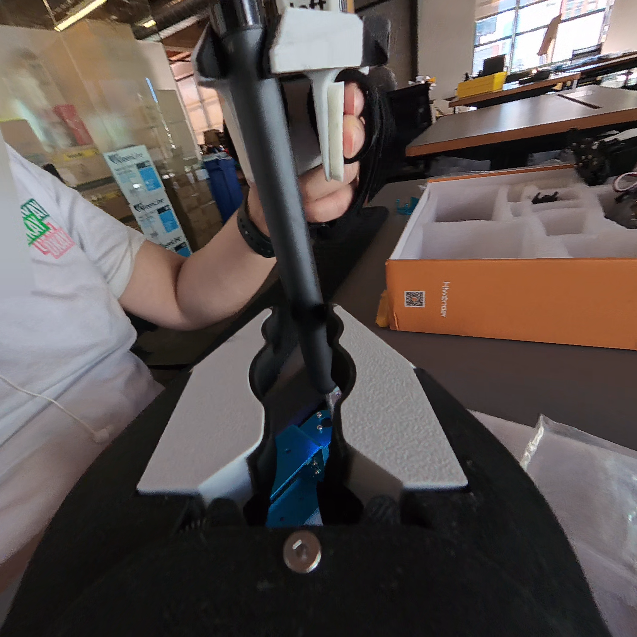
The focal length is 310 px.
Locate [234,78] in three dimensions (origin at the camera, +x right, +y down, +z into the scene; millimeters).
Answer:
(-27, -75, 102)

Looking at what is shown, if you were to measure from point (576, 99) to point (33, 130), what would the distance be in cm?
284.5

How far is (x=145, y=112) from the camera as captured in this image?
8.353 feet

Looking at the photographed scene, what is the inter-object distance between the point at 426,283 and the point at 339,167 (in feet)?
0.60

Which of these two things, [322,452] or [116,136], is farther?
[116,136]

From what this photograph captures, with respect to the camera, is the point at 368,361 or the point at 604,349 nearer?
the point at 368,361

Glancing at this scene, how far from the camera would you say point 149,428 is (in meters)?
0.07

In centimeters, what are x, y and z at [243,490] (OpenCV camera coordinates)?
(-1.7, 3.9, 6.8)

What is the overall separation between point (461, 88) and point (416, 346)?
3.11 meters

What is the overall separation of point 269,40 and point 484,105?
121.47 inches

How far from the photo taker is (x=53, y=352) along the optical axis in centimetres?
28.7

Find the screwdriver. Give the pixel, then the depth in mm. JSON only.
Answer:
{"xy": [278, 204], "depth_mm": 120}

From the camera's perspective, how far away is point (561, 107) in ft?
4.33

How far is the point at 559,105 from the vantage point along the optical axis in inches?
53.63

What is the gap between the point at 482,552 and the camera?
0.172 feet

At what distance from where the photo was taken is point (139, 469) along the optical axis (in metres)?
0.06

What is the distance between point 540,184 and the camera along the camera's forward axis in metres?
0.49

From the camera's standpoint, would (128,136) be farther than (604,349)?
Yes
